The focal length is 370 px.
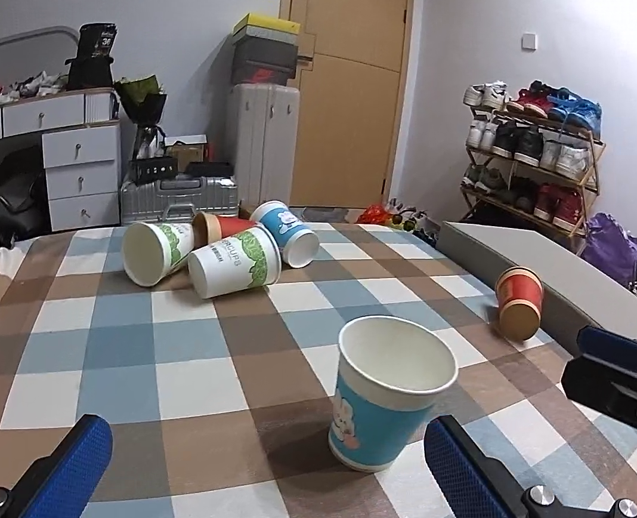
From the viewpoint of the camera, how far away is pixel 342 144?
2.349 m

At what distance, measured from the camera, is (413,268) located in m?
0.559

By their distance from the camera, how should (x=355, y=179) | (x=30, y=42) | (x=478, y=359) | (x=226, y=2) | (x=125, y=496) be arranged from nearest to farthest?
(x=125, y=496)
(x=478, y=359)
(x=30, y=42)
(x=226, y=2)
(x=355, y=179)

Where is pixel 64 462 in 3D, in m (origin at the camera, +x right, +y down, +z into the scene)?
(-0.062, 0.048, 0.064)

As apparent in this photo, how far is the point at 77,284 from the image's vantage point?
365 mm

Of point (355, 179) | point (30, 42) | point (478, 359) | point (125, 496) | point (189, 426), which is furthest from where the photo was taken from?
point (355, 179)

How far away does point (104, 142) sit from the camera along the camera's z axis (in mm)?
1351

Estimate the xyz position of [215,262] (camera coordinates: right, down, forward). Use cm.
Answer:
(-10.3, 0.2, 35.9)

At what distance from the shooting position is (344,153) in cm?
238.1

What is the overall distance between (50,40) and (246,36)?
104.6 cm

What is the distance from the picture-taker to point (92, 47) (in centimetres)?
117.4

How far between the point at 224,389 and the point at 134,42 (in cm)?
204.1

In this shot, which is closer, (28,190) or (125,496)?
(125,496)

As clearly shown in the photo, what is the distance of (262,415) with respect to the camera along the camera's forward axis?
243 millimetres

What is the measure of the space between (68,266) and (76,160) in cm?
123.8

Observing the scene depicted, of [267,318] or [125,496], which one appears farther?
[267,318]

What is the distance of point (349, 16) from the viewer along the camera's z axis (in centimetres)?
199.8

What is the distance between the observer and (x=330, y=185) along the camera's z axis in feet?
8.005

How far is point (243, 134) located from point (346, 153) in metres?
0.962

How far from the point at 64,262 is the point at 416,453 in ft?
1.557

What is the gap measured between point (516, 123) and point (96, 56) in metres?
1.827

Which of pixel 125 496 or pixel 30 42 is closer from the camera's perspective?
pixel 125 496

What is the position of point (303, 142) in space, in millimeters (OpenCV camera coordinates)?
(-79, -737, 2240)
